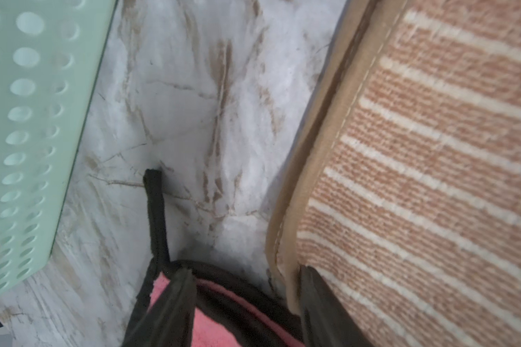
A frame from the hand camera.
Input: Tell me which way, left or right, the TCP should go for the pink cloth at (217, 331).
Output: left
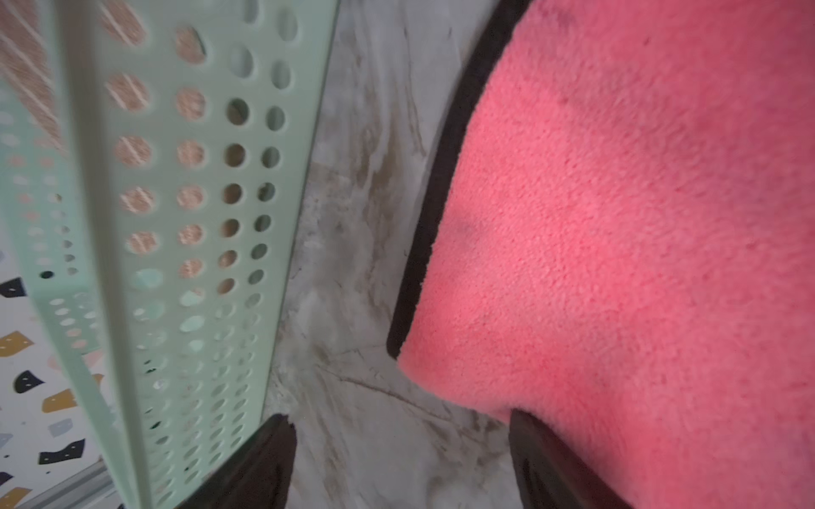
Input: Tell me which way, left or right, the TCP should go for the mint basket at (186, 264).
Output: left
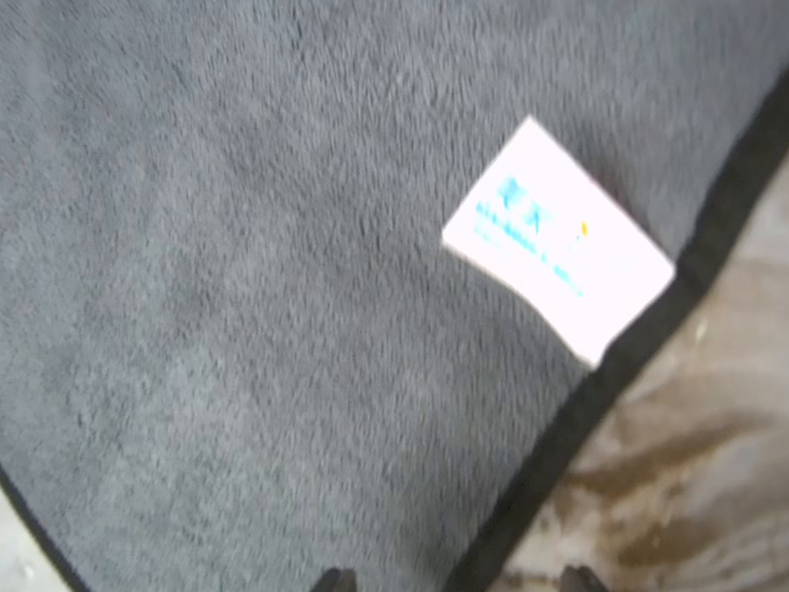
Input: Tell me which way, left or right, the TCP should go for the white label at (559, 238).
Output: right
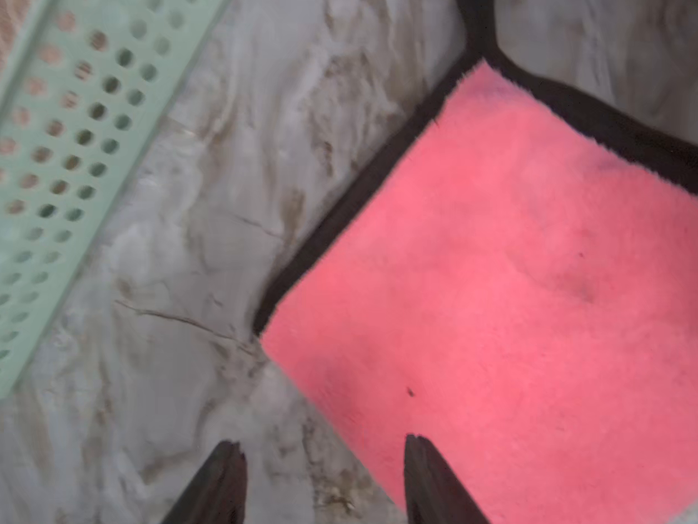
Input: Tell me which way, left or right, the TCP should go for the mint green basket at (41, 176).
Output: left
